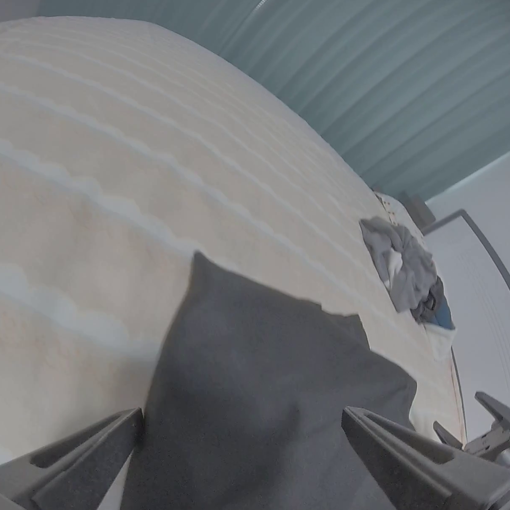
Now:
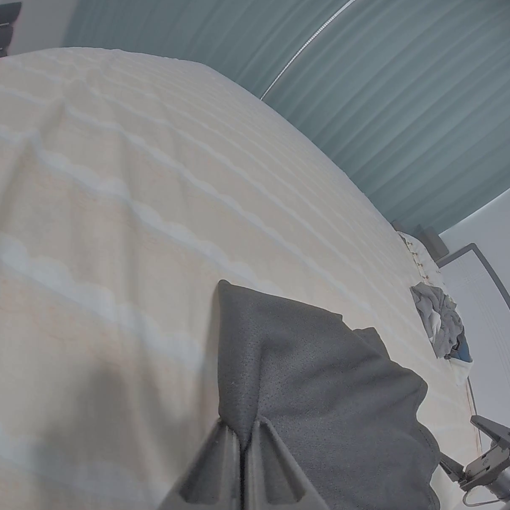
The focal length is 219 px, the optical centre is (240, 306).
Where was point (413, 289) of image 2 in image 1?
[364, 223]
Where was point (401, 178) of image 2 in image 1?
[379, 136]
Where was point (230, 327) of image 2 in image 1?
moved
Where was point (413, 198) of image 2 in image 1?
[395, 159]
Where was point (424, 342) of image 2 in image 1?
[365, 278]
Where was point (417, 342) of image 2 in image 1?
[343, 267]
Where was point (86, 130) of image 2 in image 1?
out of view
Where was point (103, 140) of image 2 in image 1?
out of view
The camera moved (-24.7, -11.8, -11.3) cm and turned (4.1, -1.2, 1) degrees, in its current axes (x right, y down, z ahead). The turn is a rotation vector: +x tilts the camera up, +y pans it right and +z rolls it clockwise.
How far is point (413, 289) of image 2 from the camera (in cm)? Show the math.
Same point in image 1: (364, 223)
Lens distortion: too large to triangulate
Depth by eye: about 58.6 cm
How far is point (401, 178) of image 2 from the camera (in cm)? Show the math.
Same point in image 1: (379, 136)
Lens distortion: too large to triangulate
Depth by eye: about 119.3 cm
